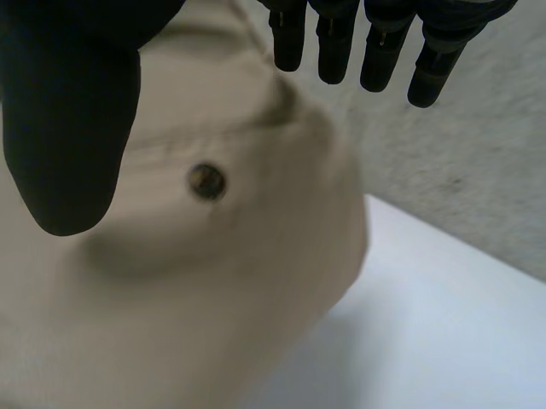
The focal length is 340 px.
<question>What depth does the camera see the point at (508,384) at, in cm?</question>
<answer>24.8 centimetres</answer>
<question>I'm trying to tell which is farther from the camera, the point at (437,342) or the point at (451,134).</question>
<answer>the point at (451,134)</answer>
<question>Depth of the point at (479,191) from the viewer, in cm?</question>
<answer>47.9 centimetres</answer>
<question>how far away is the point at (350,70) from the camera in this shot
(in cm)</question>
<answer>55.5 centimetres</answer>
